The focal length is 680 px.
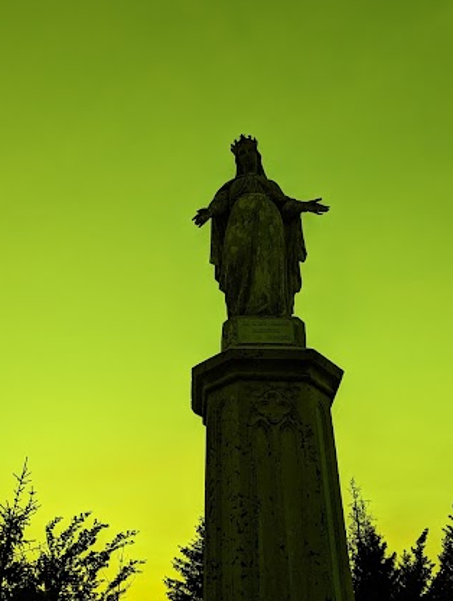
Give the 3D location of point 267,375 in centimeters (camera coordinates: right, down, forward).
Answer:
(32, 58, 525)

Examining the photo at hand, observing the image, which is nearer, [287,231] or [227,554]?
[227,554]

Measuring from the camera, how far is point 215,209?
6748mm

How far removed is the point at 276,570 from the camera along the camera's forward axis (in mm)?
4327

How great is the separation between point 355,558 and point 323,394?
27340mm

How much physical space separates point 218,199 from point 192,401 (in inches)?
86.9

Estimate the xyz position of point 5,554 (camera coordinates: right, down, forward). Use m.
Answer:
(-5.62, 6.44, 16.98)

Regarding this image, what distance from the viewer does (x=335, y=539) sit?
462 cm

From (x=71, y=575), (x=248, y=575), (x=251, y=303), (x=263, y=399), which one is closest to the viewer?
(x=248, y=575)

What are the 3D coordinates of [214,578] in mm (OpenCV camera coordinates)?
(-82, 1859, 4445)

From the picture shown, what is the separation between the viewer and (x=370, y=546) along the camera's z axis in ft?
96.3

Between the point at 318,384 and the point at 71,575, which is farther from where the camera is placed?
the point at 71,575

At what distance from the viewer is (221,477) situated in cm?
480

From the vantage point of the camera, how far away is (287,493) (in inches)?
182

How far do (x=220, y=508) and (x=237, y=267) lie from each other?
2361 mm

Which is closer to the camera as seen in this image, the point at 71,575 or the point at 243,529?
the point at 243,529

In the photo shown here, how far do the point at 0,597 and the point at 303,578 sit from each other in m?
14.0

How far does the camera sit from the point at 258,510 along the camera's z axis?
15.0ft

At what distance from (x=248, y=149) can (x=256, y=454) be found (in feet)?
12.0

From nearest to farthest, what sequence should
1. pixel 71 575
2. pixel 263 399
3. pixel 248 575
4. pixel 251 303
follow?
pixel 248 575
pixel 263 399
pixel 251 303
pixel 71 575

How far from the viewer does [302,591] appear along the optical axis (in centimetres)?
426

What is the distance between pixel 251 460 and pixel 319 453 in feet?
1.66

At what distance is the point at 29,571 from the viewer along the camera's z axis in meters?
16.9
